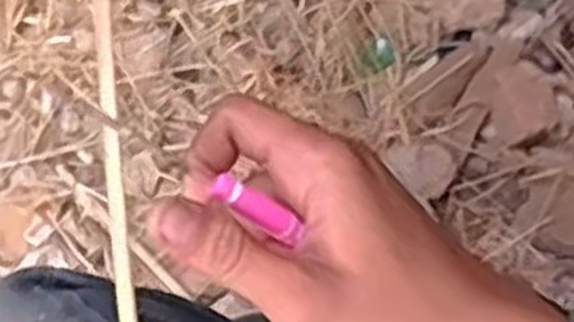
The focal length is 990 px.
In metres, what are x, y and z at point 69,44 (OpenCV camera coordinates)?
(-0.221, -0.118, 1.010)

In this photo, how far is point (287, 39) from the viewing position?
96.5 centimetres

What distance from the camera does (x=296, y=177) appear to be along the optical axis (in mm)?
367

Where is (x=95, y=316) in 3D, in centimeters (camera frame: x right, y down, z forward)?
(-7.9, 6.4, 40.6)

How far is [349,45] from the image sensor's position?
96.8 cm

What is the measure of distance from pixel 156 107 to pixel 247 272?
645 millimetres

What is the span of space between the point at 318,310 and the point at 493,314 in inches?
2.65

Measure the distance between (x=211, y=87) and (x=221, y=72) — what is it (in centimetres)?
1.8

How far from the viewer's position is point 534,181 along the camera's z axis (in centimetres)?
92.7

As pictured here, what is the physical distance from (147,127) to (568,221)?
0.404m

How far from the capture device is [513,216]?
92.8cm

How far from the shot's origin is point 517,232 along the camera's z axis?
3.006 ft

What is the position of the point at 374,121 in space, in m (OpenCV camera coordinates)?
(0.084, -0.037, 0.962)

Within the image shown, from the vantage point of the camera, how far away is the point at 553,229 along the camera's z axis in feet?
2.953

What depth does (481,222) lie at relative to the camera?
3.004ft

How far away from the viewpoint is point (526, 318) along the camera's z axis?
1.215 feet
